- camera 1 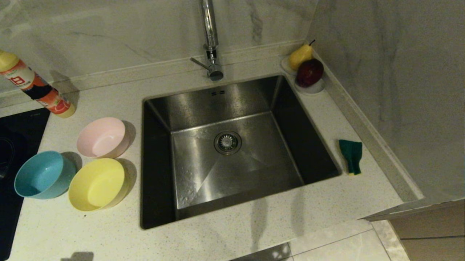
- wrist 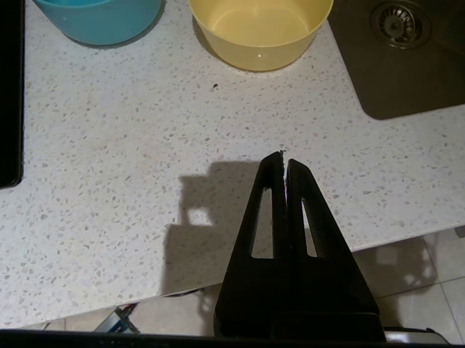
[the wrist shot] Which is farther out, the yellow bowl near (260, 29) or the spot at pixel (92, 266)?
yellow bowl near (260, 29)

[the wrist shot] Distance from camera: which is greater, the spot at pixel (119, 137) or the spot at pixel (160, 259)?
spot at pixel (119, 137)

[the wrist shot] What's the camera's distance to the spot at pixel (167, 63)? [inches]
11.7

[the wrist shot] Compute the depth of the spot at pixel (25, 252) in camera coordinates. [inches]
9.4

